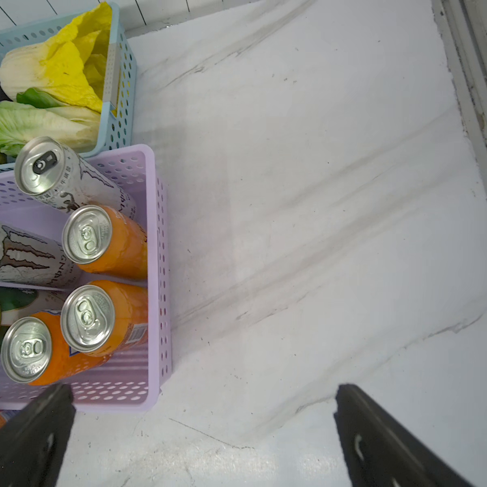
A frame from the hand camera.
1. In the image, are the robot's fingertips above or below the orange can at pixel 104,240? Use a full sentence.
The robot's fingertips appear below the orange can at pixel 104,240 in the image.
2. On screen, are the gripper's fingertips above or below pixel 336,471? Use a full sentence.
The gripper's fingertips appear above pixel 336,471 in the picture.
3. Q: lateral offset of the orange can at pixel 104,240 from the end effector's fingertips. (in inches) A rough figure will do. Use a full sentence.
To line the gripper up with the orange can at pixel 104,240, it needs to move 4 in left.
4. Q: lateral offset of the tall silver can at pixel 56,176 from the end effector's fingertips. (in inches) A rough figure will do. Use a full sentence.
To line the gripper up with the tall silver can at pixel 56,176, it needs to move 5 in left.
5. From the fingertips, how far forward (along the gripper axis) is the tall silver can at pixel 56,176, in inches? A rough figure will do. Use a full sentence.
In the gripper's forward direction, the gap from the tips to the tall silver can at pixel 56,176 measures 7 in.
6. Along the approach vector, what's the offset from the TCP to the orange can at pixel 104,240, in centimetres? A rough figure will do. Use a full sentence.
The approach depth from the fingertips to the orange can at pixel 104,240 is about 17 cm.
